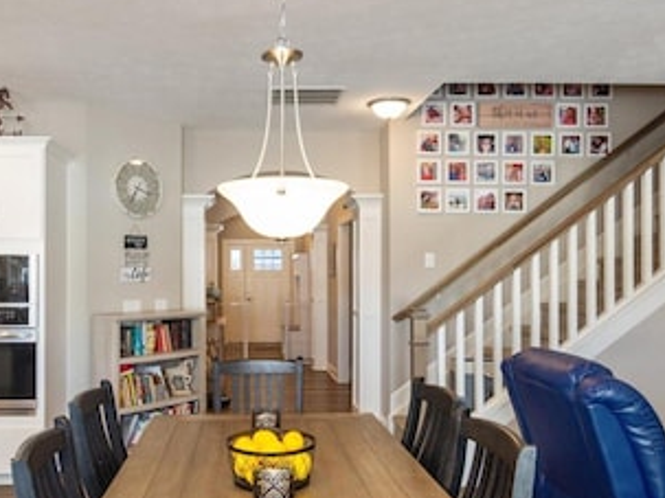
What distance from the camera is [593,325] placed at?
4367 mm

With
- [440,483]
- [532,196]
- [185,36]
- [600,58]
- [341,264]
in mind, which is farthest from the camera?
[341,264]

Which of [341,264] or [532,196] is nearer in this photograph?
[532,196]

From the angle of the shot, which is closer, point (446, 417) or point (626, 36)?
point (446, 417)

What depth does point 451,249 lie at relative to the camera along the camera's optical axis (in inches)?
208

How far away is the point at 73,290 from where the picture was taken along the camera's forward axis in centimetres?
456

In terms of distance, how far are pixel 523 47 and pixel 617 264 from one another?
2.30 m

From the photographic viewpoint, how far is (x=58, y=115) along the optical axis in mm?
4532

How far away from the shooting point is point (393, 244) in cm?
524

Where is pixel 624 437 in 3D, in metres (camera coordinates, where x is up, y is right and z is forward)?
(-0.68, 1.03, 2.44)

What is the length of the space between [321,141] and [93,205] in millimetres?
1946

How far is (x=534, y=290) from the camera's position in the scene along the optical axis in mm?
4264

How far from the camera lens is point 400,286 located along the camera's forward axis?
17.2ft

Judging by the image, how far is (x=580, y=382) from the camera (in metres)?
2.47

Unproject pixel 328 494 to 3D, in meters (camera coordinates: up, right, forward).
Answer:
(-0.68, -0.02, 1.79)

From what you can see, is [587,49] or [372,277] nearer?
[587,49]

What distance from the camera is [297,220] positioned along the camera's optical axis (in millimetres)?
1959

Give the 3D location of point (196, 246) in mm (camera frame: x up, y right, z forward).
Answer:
(15, -1139, 5291)

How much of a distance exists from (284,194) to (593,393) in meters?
1.37

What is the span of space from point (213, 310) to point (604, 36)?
4845 millimetres

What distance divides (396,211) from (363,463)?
3308 millimetres

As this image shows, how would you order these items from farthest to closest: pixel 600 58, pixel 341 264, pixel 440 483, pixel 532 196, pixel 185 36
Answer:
pixel 341 264 > pixel 532 196 > pixel 600 58 > pixel 185 36 > pixel 440 483

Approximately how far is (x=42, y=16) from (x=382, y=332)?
349 centimetres
